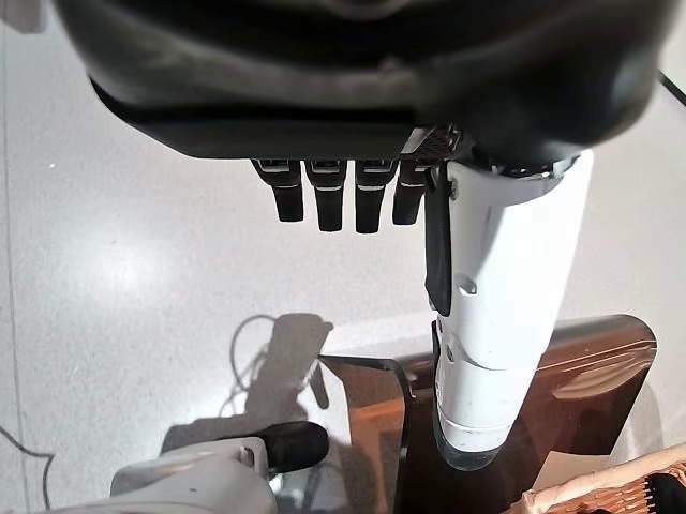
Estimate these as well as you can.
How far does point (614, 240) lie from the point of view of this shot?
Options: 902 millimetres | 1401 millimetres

902 millimetres

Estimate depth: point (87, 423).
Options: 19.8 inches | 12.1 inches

19.8 inches

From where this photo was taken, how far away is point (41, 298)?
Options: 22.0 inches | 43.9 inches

22.0 inches

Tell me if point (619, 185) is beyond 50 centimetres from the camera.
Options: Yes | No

Yes

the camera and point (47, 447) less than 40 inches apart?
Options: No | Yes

Yes

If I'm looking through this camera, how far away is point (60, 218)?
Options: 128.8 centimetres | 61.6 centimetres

61.6 centimetres

